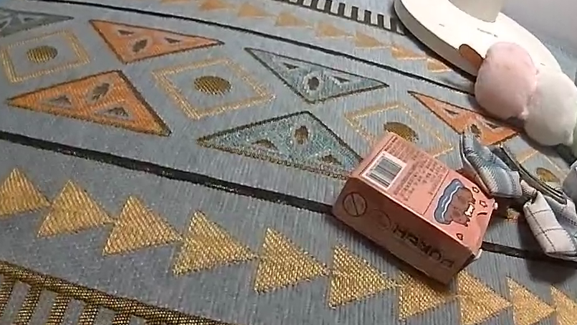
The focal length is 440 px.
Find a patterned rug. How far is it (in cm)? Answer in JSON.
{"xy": [132, 150], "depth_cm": 17.1}
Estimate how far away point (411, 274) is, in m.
0.165
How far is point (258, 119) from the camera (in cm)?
20.2
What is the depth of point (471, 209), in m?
0.167
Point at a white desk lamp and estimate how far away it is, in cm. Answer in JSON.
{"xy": [455, 17], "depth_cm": 32.4}
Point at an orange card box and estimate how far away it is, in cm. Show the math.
Position in the image: (419, 208)
Edges: (354, 169), (480, 246)
Apparent size = √((480 - 354)² + (246 - 169)²) = 148 px
Actual size ≈ 5.6 cm
Distance from the camera = focal length · actual size / apparent size = 440 · 5.6 / 148 = 16.6 cm
